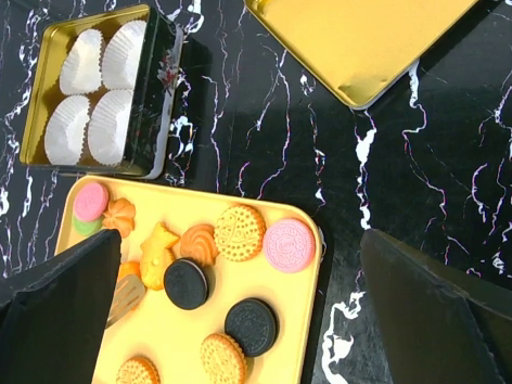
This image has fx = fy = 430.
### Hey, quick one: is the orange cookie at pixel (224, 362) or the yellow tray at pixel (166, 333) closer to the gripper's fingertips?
the orange cookie

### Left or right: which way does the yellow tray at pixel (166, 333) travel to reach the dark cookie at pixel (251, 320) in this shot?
right

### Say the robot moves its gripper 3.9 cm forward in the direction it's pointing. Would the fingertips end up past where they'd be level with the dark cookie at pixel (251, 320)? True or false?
false

